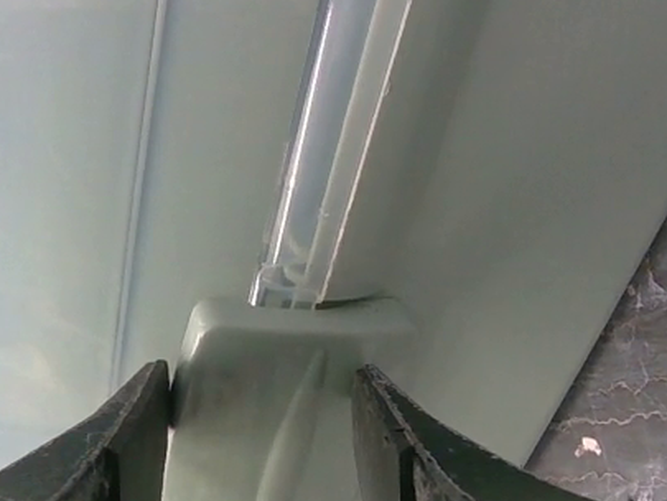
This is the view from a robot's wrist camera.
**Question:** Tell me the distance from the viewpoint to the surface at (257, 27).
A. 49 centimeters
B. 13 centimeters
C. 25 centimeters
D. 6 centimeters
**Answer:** B

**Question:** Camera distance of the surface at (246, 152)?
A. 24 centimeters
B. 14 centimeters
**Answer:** B

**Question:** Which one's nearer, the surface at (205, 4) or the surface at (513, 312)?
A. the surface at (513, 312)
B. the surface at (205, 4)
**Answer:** B

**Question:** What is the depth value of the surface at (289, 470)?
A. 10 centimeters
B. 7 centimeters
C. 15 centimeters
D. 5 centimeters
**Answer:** C

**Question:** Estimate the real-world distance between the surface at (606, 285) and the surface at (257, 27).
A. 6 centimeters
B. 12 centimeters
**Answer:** B

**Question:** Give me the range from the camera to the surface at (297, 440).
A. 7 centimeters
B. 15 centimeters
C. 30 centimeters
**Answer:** B

